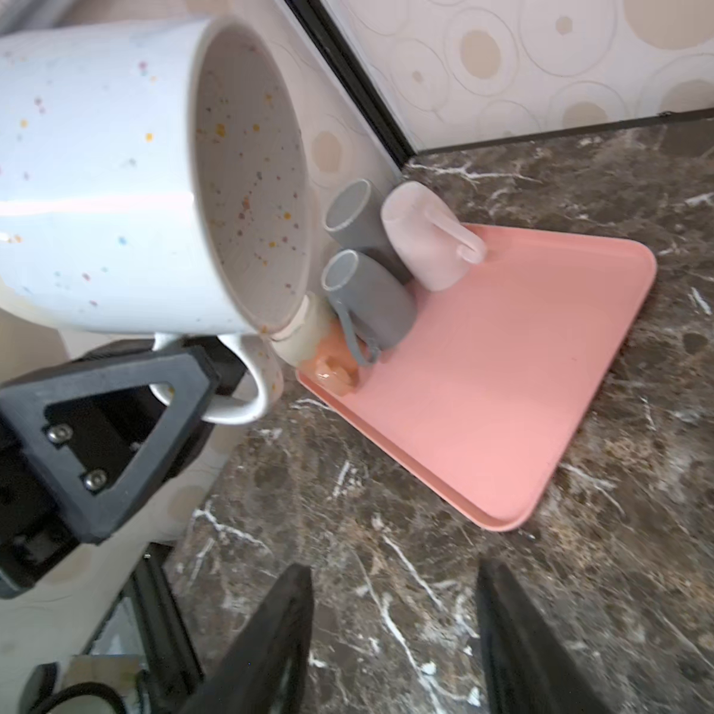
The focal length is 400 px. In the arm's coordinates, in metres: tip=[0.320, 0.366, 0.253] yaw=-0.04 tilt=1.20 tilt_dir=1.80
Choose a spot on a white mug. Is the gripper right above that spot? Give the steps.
White mug: at (119, 157)
Where the gripper would land: (606, 639)
Gap right in the image ≈ -0.023 m
Gap up in the image ≈ 0.078 m
Image right, in the arm's axes = (cos(yaw), sin(yaw)) = (cos(-0.04), sin(-0.04)) = (0.999, -0.040)
Image up, in the arm's axes = (-sin(yaw), cos(yaw)) = (0.040, 0.999)
Move = gap right × image right + gap up × image up = -0.023 × (0.999, -0.040) + 0.078 × (0.040, 0.999) = (-0.020, 0.079) m
Goal = tip + move = (0.320, 0.366) + (-0.020, 0.079) = (0.300, 0.445) m
Distance to move = √((-0.020)² + 0.079²) = 0.081 m
Lined up (within 0.02 m)? 0.081 ≥ 0.02, so no
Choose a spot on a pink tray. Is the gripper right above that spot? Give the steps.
Pink tray: at (473, 405)
Where the gripper would land: (606, 639)
Gap right in the image ≈ -0.065 m
Gap up in the image ≈ 0.179 m
Image right, in the arm's axes = (cos(yaw), sin(yaw)) = (cos(-0.04), sin(-0.04)) = (0.999, -0.040)
Image up, in the arm's axes = (-sin(yaw), cos(yaw)) = (0.040, 0.999)
Move = gap right × image right + gap up × image up = -0.065 × (0.999, -0.040) + 0.179 × (0.040, 0.999) = (-0.058, 0.181) m
Goal = tip + move = (0.320, 0.366) + (-0.058, 0.181) = (0.262, 0.547) m
Distance to move = √((-0.058)² + 0.181²) = 0.190 m
Lined up (within 0.02 m)? 0.190 ≥ 0.02, so no
